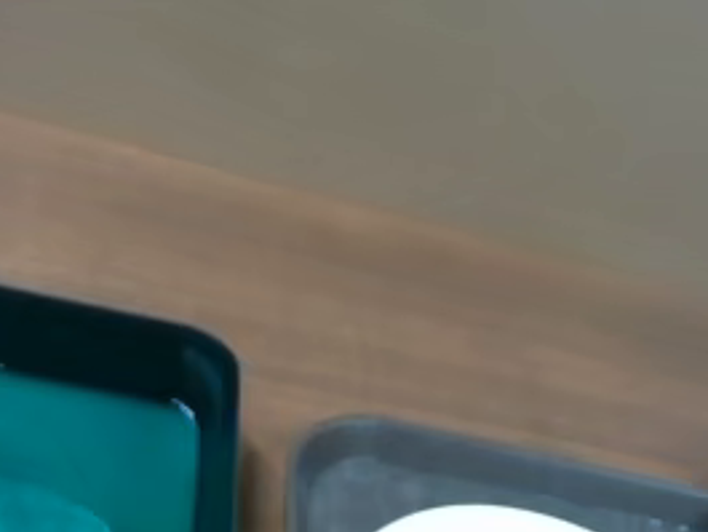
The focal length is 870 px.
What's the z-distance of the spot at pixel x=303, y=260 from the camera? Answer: 53.0 centimetres or so.
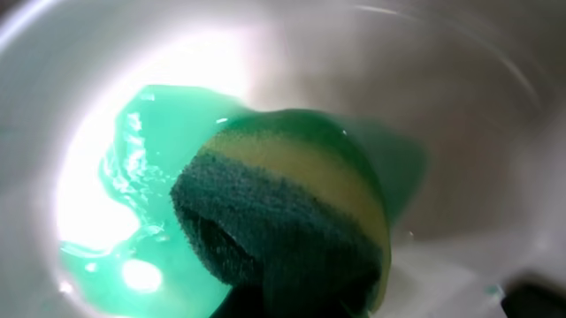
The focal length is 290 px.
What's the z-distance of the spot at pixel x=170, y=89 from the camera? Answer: 6.8 centimetres or so.
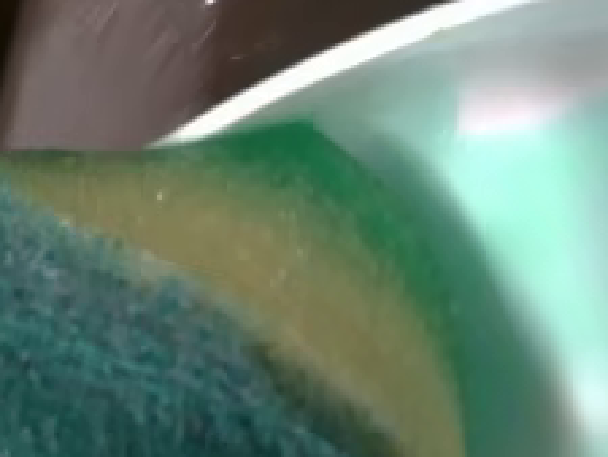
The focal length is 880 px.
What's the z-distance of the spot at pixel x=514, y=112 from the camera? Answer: 8.0 centimetres or so.
